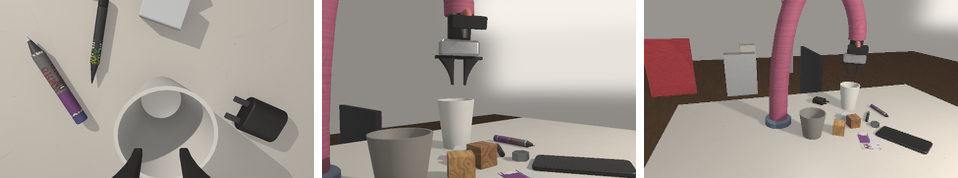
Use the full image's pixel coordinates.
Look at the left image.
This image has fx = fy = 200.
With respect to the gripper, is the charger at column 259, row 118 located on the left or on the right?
From what I can see, right.

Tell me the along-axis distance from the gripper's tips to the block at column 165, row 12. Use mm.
About 111mm, forward only.

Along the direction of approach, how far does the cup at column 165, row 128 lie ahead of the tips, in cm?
The cup at column 165, row 128 is 10.0cm ahead.

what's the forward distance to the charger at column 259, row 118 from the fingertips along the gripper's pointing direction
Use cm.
The charger at column 259, row 118: 10.7cm.

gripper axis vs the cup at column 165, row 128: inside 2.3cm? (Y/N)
N

